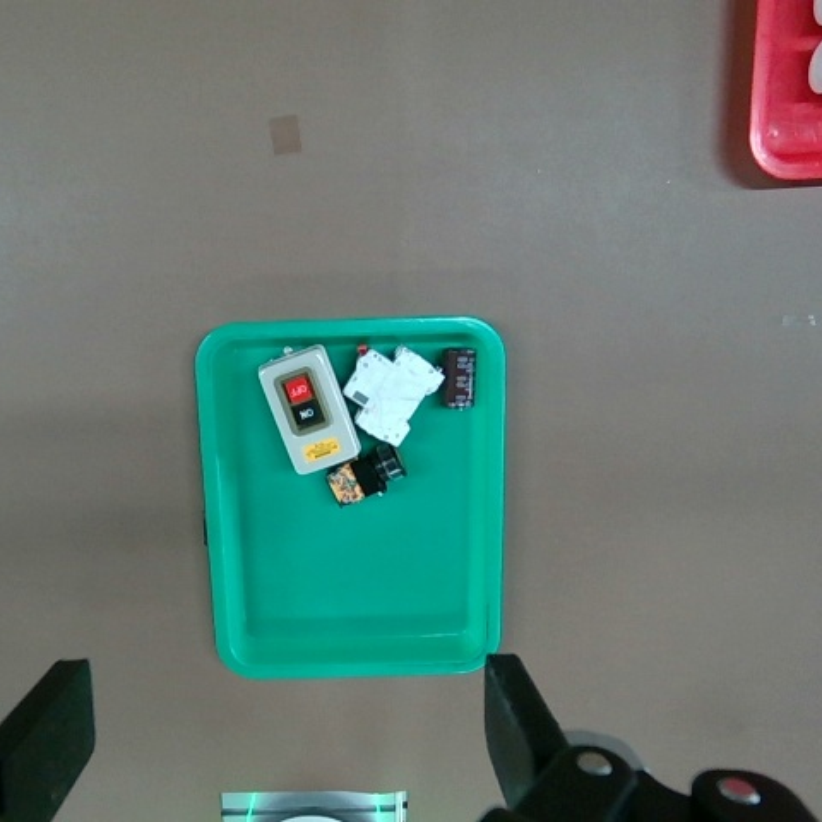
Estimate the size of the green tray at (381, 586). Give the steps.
Real span ≈ 32.7 cm
Opposite edges: (349, 321), (357, 673)
Span in the image = √((357 - 349)² + (673 - 321)²) = 352 px
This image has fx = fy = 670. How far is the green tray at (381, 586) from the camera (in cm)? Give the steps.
Depth = focal length × real span / span in the image = 670 × 32.7 / 352 = 62.2 cm
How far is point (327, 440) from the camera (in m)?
0.55
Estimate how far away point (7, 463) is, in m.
0.61
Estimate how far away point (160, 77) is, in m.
0.54
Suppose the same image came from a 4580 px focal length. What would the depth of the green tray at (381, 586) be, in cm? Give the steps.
Depth = focal length × real span / span in the image = 4580 × 32.7 / 352 = 425.5 cm
